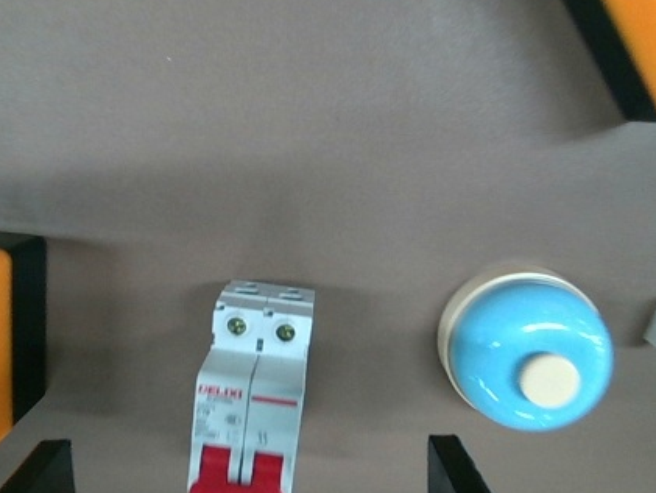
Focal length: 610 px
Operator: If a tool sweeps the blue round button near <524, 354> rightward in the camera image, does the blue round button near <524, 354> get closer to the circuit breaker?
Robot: no
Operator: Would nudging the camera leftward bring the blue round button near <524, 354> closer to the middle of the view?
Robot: no
